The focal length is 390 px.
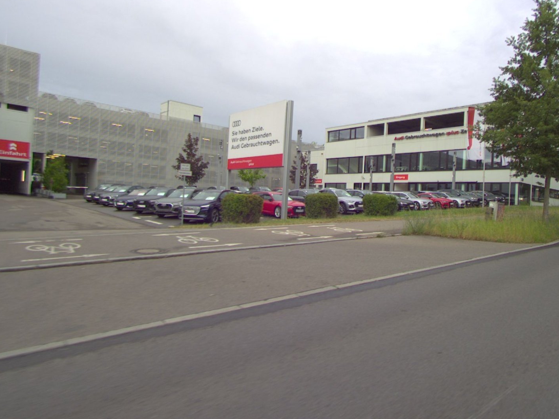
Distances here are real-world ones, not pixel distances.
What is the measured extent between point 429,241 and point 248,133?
14315 mm

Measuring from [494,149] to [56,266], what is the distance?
793 inches

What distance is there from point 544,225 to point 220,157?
95.8 ft

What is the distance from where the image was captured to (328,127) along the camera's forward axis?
65206 mm

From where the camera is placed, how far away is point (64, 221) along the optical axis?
691 inches

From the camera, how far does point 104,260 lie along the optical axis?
24.6 ft

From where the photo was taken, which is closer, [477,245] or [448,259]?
[448,259]

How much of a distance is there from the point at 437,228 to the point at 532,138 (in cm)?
700

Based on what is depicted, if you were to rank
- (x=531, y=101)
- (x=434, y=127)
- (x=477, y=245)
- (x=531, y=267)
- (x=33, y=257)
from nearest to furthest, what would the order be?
(x=33, y=257) < (x=531, y=267) < (x=477, y=245) < (x=531, y=101) < (x=434, y=127)

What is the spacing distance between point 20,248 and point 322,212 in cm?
1225

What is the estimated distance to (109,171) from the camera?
184 ft

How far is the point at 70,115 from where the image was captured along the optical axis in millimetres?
52714

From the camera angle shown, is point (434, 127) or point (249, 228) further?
point (434, 127)

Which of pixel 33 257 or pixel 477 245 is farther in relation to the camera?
pixel 477 245

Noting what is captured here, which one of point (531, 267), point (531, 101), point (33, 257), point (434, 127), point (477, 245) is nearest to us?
point (33, 257)

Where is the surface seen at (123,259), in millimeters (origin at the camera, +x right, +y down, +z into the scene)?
(-3006, 928, 7717)

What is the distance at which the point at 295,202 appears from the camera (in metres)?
22.7

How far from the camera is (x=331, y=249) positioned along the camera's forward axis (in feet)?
32.3

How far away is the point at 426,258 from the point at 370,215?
10.1m

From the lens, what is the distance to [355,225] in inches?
605

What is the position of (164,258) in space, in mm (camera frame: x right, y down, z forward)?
(-2321, 948, 8079)

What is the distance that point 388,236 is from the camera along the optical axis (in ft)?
41.3

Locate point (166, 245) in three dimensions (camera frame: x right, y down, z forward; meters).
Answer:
(-2.60, 0.81, 9.14)
